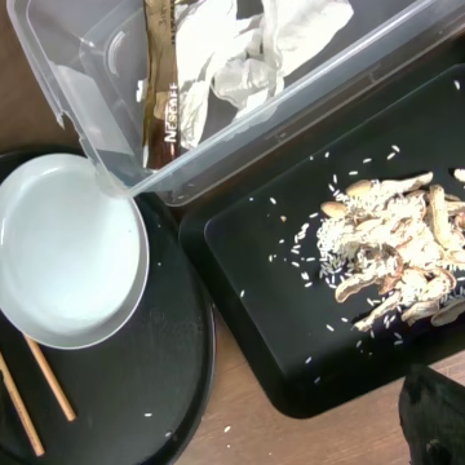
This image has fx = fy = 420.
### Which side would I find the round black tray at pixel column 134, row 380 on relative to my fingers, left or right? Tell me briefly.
That's left.

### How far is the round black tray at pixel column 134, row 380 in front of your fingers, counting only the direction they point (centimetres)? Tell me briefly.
Approx. 23.3 centimetres.

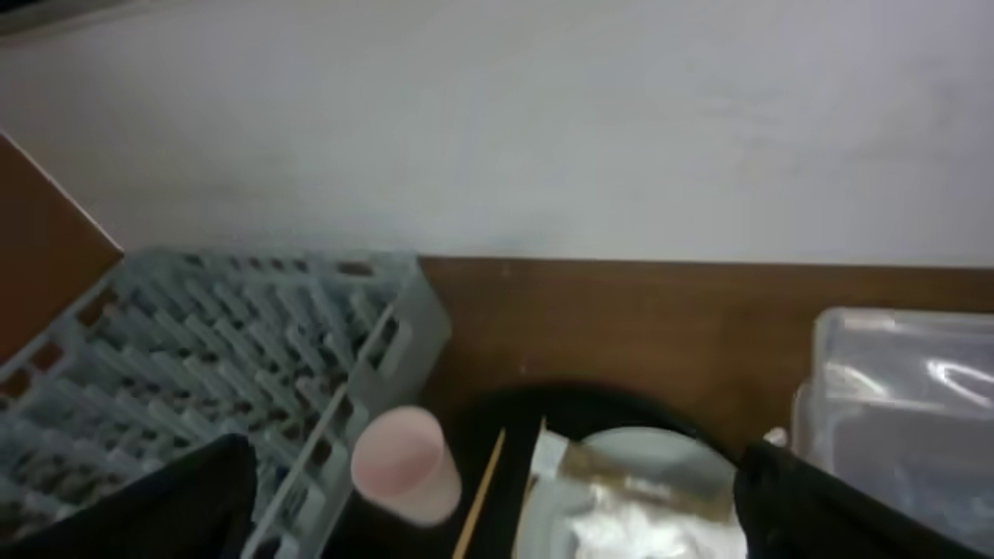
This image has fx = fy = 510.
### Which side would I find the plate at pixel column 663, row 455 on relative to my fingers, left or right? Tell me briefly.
That's right.

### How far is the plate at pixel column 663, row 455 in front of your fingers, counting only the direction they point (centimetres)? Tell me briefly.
Approx. 24.7 centimetres.

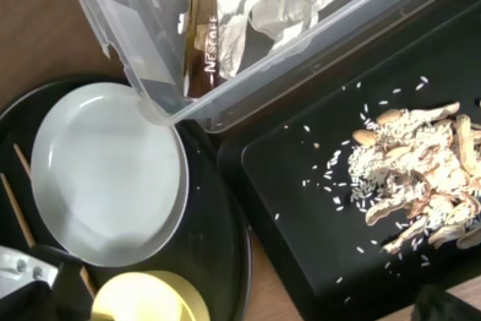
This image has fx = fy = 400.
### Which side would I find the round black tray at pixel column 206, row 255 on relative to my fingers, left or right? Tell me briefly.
That's left.

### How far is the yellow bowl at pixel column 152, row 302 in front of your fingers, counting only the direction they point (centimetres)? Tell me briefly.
Approx. 23.7 centimetres.

